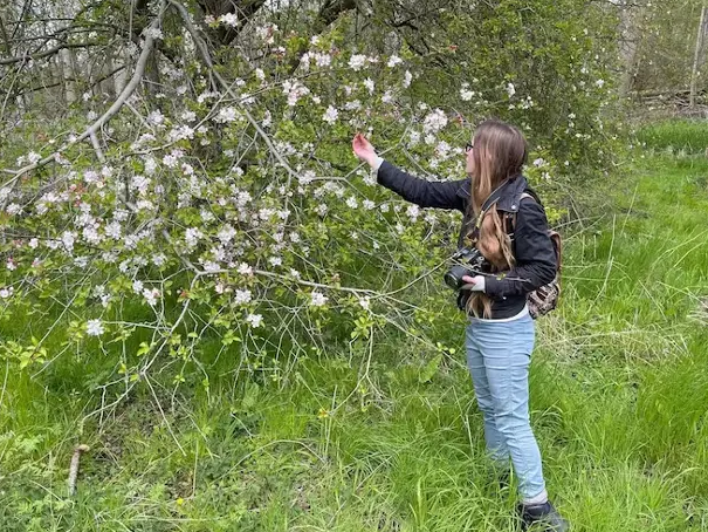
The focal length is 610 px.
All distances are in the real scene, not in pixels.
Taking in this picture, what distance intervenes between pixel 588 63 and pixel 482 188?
3.06 m

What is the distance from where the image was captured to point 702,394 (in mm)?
2805

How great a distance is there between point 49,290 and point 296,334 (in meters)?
1.29

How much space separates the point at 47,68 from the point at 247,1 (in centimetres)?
142

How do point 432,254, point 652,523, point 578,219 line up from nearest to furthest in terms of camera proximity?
point 652,523, point 432,254, point 578,219

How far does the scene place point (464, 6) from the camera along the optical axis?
3892 mm

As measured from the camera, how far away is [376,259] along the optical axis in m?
3.40

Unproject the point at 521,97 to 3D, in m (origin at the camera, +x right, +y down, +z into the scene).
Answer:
(1.22, -1.23, 4.48)

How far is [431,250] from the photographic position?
3172 mm

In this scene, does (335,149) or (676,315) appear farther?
(676,315)

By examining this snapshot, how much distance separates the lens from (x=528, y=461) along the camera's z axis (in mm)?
2247

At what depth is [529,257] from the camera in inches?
81.7

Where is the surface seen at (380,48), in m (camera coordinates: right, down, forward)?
(0.18, -1.47, 4.13)

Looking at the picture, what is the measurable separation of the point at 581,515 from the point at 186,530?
1463mm

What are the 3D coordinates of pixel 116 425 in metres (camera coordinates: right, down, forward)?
(-1.12, 0.75, 2.83)

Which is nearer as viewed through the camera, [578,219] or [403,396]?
[403,396]

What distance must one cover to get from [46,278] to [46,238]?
0.20 metres

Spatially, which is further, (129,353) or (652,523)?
(129,353)

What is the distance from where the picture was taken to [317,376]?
310 cm

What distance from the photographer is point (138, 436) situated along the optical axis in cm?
275

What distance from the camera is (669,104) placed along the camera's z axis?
47.8ft

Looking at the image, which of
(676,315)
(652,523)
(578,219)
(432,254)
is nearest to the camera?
(652,523)

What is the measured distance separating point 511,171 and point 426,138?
2.81 feet
